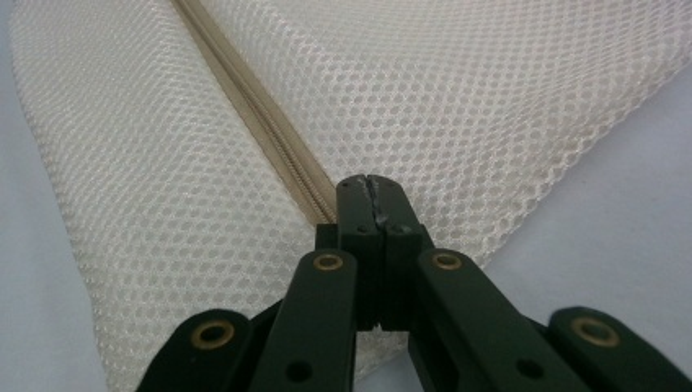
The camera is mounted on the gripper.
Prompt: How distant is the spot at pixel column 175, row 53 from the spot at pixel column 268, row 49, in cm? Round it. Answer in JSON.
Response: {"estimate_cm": 5}

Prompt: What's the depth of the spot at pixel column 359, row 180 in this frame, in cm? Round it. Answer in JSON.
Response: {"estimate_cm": 10}

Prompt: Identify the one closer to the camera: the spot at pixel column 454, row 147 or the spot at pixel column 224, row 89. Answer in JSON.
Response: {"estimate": "spot at pixel column 454, row 147"}

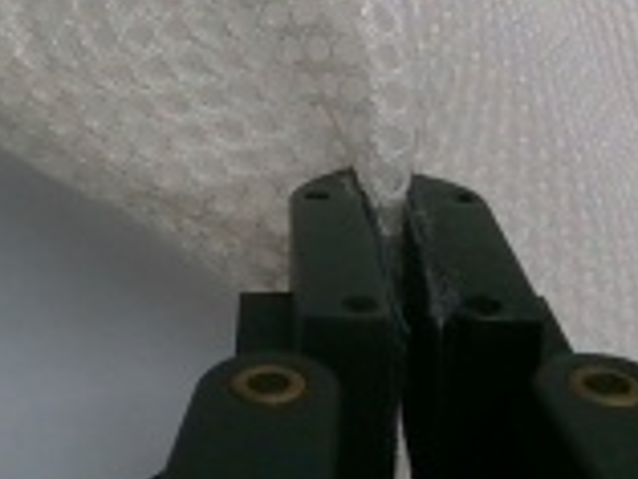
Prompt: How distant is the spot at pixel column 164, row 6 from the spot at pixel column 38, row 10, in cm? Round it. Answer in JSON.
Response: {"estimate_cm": 2}

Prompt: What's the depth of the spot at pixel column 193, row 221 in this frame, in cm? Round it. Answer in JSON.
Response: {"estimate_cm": 13}

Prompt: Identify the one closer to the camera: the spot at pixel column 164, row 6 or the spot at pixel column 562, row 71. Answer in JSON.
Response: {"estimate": "spot at pixel column 164, row 6"}

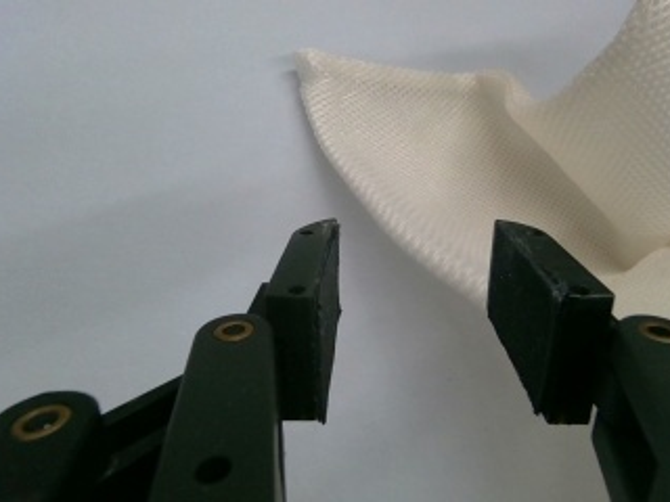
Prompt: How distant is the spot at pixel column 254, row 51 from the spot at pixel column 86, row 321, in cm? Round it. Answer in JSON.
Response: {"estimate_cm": 17}

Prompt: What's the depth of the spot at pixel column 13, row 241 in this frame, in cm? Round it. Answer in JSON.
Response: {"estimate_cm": 18}

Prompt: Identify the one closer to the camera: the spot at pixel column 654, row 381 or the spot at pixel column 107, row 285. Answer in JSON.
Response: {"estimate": "spot at pixel column 654, row 381"}

